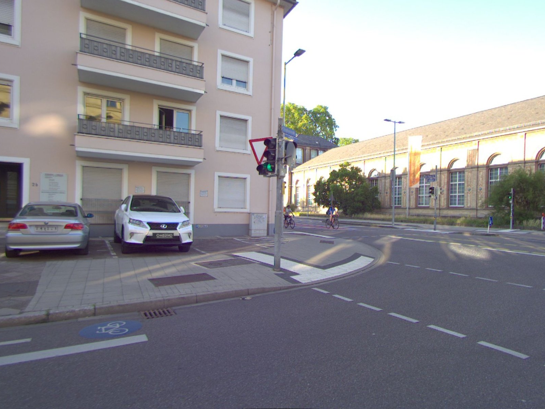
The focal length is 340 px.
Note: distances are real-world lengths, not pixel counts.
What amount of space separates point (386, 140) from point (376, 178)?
24.4ft

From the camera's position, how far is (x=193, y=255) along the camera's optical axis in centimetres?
939

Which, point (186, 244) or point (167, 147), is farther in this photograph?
point (167, 147)

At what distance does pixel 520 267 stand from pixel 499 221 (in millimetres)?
26116

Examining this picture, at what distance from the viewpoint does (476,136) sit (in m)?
38.2

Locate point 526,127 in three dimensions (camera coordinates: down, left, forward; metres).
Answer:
(-7.51, -25.85, 33.50)

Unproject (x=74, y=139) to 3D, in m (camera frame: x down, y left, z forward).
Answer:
(-2.11, 6.68, 11.56)

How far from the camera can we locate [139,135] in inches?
497

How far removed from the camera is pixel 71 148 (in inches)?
495

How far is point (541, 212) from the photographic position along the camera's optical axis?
3222 centimetres

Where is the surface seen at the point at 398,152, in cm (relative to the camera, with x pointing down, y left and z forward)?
(-742, -1860, 4918)

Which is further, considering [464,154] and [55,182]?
[464,154]

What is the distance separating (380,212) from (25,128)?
4022 centimetres

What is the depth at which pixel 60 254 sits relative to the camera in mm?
8737

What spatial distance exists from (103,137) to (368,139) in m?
57.6

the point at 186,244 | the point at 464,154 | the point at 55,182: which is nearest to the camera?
the point at 186,244

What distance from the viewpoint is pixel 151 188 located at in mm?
13935

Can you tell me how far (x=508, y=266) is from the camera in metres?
9.11

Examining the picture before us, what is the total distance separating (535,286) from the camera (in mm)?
6652

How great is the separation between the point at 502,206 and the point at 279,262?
36.4 m

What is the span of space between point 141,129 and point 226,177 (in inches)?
167

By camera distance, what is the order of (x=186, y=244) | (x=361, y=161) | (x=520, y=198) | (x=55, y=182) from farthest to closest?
(x=361, y=161)
(x=520, y=198)
(x=55, y=182)
(x=186, y=244)

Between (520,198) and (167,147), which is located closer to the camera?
(167,147)
